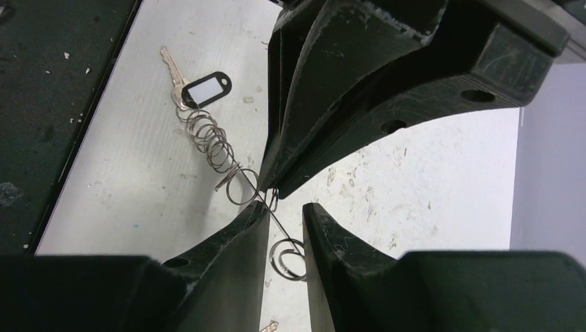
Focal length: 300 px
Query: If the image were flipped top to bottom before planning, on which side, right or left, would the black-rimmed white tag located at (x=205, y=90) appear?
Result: Left.
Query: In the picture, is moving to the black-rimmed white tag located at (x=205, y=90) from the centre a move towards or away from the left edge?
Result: Towards.
